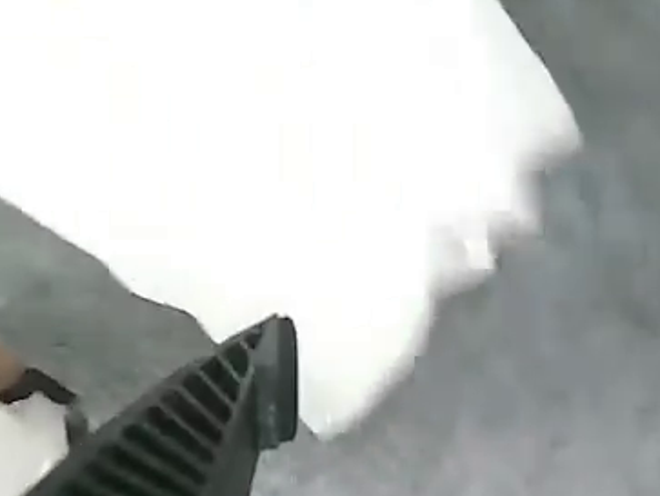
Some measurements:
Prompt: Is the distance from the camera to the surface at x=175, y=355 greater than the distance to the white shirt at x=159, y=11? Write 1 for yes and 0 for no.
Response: 1

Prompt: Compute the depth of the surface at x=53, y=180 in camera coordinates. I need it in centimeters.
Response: That's 20.9 centimeters.

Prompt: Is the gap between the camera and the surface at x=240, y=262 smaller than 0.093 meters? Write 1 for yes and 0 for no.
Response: 0

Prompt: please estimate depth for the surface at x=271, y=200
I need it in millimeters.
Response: Maybe 206 millimeters.

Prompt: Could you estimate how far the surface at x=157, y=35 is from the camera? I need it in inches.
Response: I'd estimate 7.4 inches.

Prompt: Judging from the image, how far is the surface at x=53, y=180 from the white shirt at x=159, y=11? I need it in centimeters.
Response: It comes to 5.3 centimeters.

